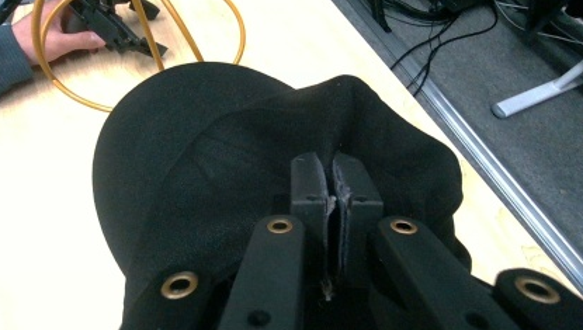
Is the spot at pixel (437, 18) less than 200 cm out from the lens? Yes
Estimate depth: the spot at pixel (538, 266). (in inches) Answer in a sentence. Looking through the camera, the spot at pixel (538, 266) is about 14.9 in away.
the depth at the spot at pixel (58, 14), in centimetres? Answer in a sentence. The spot at pixel (58, 14) has a depth from the camera of 40.7 cm.
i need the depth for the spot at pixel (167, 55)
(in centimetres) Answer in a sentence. From the lens, the spot at pixel (167, 55) is about 48.9 cm away.
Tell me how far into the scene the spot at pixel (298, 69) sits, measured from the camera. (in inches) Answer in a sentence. The camera sees the spot at pixel (298, 69) at a depth of 19.1 in.
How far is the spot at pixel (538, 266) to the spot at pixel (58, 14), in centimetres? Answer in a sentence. The distance of the spot at pixel (538, 266) from the spot at pixel (58, 14) is about 70.2 cm.
